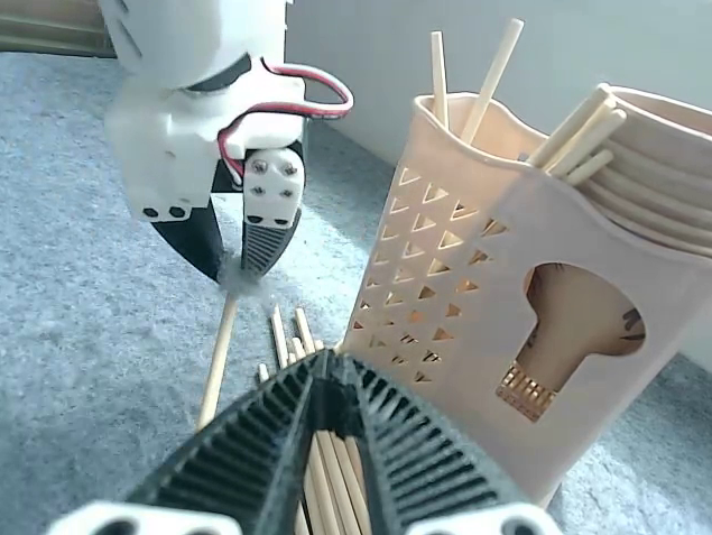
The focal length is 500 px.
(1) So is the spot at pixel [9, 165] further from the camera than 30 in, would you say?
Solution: no
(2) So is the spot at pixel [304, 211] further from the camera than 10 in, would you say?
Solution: yes
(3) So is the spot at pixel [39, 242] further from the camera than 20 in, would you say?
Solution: no
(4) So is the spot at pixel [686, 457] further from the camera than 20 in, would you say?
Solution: no
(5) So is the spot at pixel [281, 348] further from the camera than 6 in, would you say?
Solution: yes
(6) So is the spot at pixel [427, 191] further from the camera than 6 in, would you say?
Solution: yes
